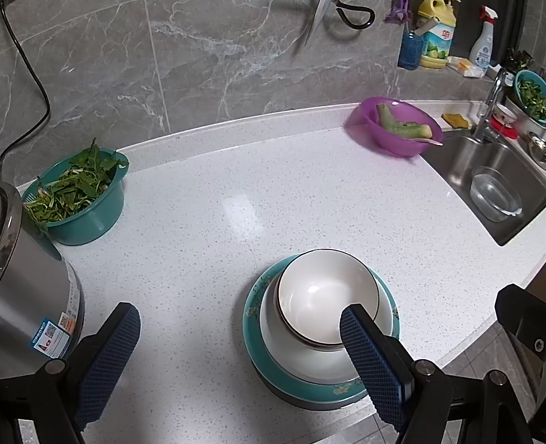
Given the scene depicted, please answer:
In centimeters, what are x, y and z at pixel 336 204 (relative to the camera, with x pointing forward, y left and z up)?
(53.8, -12.1, 3.3)

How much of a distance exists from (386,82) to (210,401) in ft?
2.691

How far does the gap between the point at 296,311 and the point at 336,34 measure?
571 millimetres

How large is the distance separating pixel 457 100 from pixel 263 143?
808 millimetres

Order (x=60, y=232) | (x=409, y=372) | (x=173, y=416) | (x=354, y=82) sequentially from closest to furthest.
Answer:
(x=409, y=372) < (x=173, y=416) < (x=60, y=232) < (x=354, y=82)

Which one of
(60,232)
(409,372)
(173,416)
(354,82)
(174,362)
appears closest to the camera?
(409,372)

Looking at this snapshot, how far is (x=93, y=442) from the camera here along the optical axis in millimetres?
240

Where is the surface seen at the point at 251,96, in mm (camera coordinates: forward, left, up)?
(581, 40, 270)

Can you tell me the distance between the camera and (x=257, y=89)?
0.572m

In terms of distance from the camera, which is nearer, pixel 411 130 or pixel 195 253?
pixel 195 253

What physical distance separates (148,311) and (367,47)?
2.371 feet

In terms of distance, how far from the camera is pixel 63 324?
0.285 metres

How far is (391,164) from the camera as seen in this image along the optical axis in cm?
63.8

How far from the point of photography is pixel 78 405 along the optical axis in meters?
0.052

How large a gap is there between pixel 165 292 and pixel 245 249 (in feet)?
0.476

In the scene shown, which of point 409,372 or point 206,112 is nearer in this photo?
point 409,372

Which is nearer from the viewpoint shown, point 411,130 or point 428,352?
point 428,352

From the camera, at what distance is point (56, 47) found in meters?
0.321

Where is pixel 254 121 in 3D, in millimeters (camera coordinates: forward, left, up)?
(618, 38, 225)

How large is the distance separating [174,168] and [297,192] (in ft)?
0.871

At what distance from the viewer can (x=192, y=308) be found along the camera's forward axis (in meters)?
0.391

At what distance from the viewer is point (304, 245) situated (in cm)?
47.3

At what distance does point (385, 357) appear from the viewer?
80mm
